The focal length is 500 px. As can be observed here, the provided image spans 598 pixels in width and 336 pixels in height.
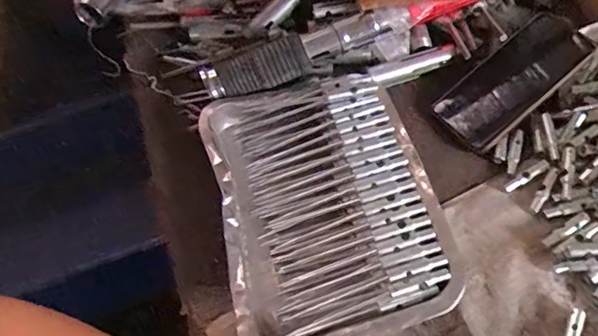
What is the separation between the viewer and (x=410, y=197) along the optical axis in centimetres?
42.7

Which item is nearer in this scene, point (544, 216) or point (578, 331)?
point (578, 331)

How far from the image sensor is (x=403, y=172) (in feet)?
1.459

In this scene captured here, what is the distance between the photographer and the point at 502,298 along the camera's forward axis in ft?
1.313

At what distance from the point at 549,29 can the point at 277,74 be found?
0.352 metres

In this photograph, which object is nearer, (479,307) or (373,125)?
(479,307)

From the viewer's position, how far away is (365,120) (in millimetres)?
472

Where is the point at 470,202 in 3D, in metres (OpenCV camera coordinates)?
(0.160, 0.032, 0.450)

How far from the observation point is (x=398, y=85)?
1.760 ft

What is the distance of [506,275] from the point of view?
1.345 feet

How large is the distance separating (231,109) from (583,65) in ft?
1.151

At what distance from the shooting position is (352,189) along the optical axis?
44.6cm

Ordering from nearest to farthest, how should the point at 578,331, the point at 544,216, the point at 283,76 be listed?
the point at 578,331 < the point at 544,216 < the point at 283,76

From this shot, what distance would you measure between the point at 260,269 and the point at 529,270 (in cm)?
23.1

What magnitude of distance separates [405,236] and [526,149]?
0.526 feet

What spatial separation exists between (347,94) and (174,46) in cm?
22.4

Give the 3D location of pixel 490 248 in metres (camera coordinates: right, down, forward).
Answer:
(0.168, 0.070, 0.422)

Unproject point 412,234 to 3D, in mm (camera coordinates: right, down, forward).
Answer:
(95, 55, 409)

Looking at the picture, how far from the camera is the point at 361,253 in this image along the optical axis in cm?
41.4

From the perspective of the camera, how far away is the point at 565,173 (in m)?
0.432

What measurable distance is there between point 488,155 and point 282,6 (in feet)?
0.885

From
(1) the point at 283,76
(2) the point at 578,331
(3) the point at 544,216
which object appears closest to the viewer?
(2) the point at 578,331
